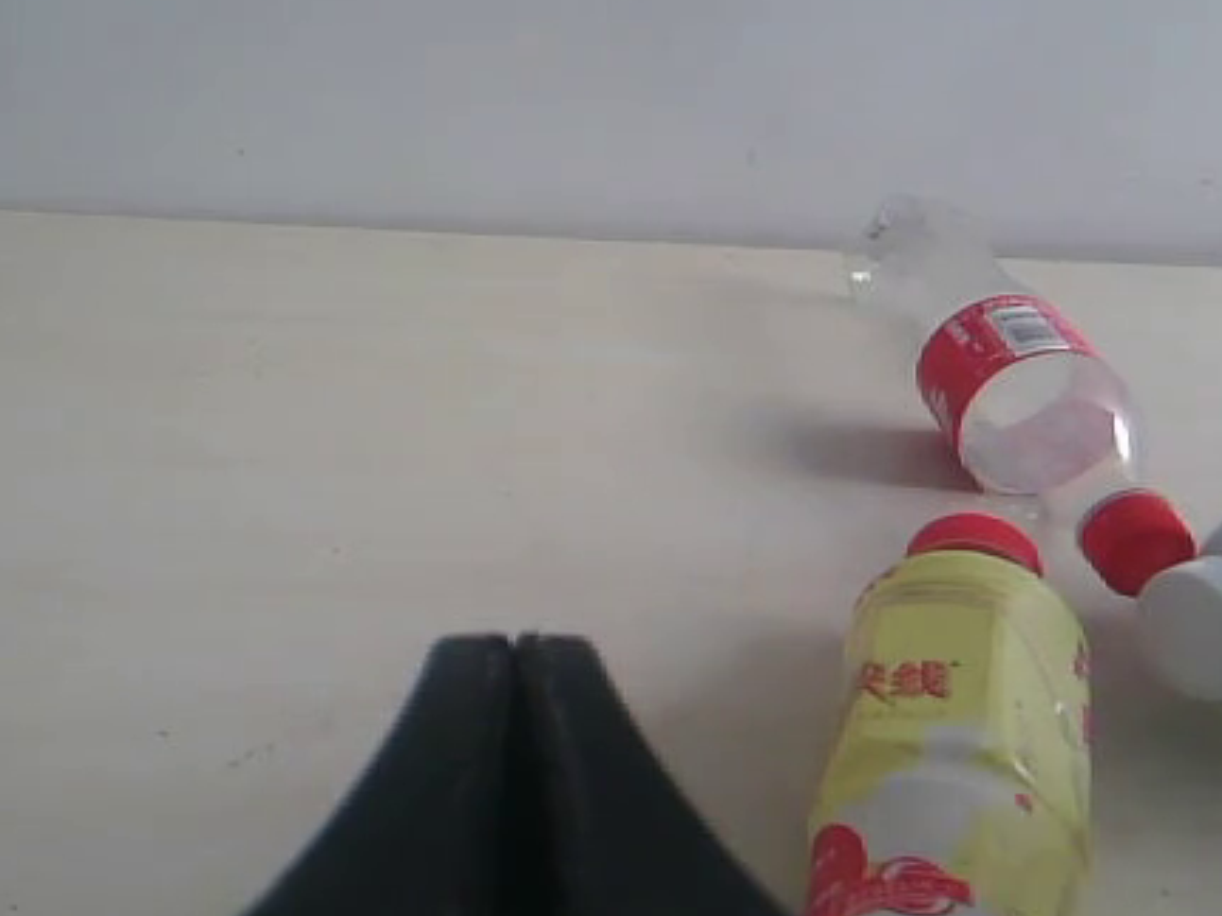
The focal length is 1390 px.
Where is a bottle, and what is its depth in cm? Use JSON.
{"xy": [954, 792], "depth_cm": 31.1}
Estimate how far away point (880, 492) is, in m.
0.524
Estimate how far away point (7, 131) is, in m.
0.647
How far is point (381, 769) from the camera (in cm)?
9.1
